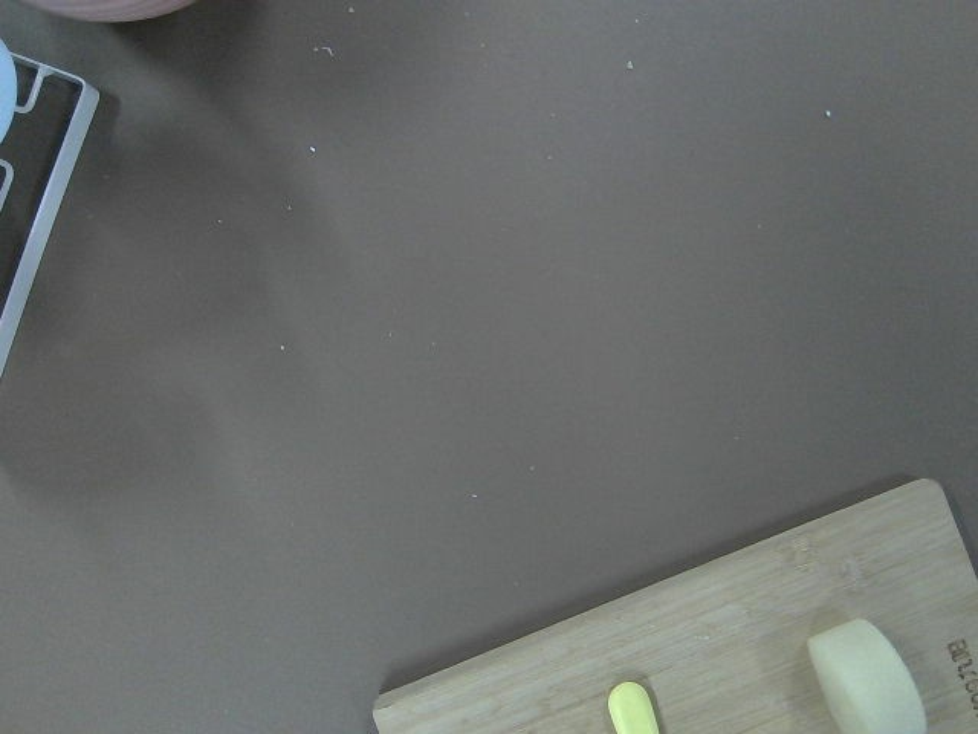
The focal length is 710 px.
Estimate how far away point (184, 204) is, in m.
0.394
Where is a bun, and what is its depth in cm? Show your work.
Location: (865, 676)
Edges: (826, 699), (908, 669)
Size in pixels = sqrt((908 - 826)**2 + (699 - 669)**2) = 87 px
Real size ~ 4.2 cm
Depth = focal length * real size / size in pixels = 710 * 4.2 / 87 = 34.3 cm
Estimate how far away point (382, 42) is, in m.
0.395
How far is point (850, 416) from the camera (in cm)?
39.7
